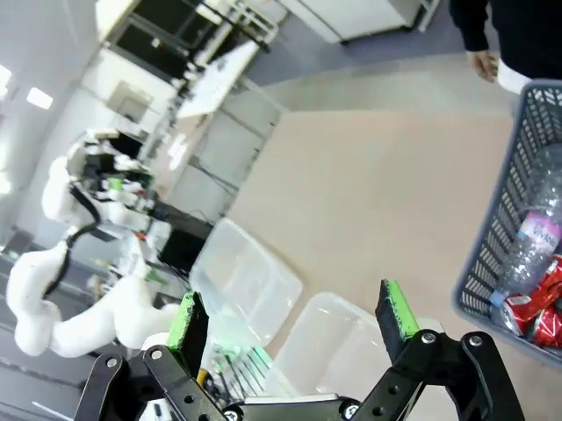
Operator: How far does the camera sit from the surface at (523,129)?
Robot: ~30.2 centimeters.
Operator: hey which is further back, the bottle at pixel (540,237) or the surface at (235,168)
Robot: The surface at (235,168).
Operator: which is nearer, the surface at (453,227) or the surface at (114,362)
Robot: The surface at (114,362).
